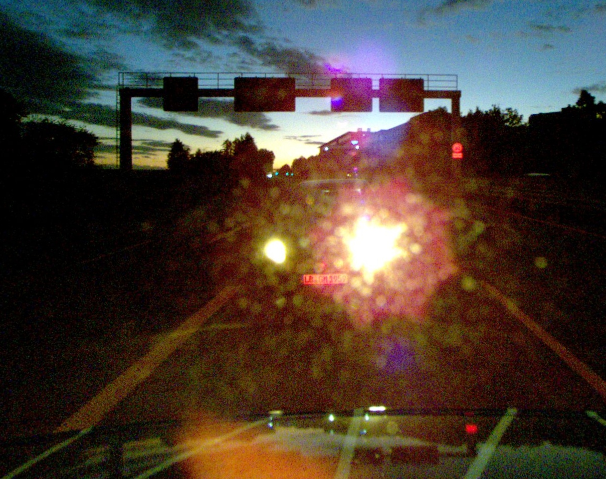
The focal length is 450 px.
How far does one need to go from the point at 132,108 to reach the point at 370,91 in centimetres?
1542

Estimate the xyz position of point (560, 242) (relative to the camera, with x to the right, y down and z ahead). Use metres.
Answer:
(5.71, 0.11, 9.59)

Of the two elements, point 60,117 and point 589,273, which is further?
point 60,117

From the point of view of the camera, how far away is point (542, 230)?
11.3 m

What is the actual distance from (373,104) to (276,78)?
263 inches

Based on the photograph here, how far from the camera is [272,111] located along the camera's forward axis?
1172 inches

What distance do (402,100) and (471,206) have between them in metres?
12.5

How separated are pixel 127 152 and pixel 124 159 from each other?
17.9 inches

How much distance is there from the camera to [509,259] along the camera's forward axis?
815 cm

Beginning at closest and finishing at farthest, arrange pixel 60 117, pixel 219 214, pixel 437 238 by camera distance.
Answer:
pixel 437 238 → pixel 219 214 → pixel 60 117

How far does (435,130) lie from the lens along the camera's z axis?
67.8 m

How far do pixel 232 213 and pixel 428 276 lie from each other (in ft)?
53.3

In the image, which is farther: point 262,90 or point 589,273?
point 262,90

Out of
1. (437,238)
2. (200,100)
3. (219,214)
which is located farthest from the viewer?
(200,100)

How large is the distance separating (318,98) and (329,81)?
1.47m

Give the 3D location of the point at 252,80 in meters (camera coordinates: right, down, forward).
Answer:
(-3.28, -10.19, 28.80)

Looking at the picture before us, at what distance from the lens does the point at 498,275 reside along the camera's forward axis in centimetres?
703

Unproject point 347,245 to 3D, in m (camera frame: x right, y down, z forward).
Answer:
(0.52, 0.07, 5.33)

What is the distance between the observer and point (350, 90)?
28258 mm

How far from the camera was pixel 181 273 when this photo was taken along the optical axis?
867cm

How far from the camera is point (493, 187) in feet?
59.8

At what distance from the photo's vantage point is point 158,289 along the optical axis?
7.62 meters
